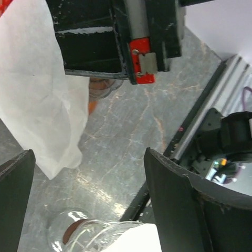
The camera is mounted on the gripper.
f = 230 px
Question: Find the distance between the filter seen at 29,89 and the camera. Answer in centimetres. No need to be exact.
Answer: From the lens, the filter seen at 29,89 is about 15cm away.

Question: What's the sideways correction so the jaws line up with the filter seen at 29,89 (centimetres)? No need to be exact.
Answer: The lateral move that lines the hand up with the filter seen at 29,89 is 4cm to the left.

